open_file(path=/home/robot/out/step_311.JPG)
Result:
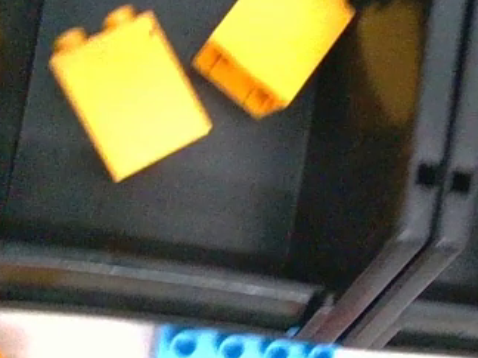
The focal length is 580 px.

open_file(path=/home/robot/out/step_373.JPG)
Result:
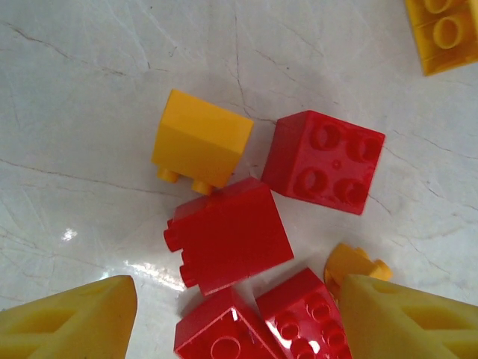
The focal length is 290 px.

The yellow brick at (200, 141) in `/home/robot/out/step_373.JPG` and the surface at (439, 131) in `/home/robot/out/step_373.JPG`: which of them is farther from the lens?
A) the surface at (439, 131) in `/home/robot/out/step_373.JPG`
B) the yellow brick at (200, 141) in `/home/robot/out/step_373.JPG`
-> A
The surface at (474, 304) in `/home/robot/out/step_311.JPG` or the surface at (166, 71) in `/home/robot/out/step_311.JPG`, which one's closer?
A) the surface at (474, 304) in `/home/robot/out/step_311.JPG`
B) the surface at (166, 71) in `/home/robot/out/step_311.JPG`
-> B
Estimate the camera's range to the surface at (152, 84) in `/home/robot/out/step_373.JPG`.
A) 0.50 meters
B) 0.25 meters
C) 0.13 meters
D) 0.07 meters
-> C
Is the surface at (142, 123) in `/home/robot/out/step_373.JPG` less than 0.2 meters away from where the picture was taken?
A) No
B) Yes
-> B
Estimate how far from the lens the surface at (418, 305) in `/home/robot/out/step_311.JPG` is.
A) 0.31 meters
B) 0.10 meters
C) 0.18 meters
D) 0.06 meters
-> C
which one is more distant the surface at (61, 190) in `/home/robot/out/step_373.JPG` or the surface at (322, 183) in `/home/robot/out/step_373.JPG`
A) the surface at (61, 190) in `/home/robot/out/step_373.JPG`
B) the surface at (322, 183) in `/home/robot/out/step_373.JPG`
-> A
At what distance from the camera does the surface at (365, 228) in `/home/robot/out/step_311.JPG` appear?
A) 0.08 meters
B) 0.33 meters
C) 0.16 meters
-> C
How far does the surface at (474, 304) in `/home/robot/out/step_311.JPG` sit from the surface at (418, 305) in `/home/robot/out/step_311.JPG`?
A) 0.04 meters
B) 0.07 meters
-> B
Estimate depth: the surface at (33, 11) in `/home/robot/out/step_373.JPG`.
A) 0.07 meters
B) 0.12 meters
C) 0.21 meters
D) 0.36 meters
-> B
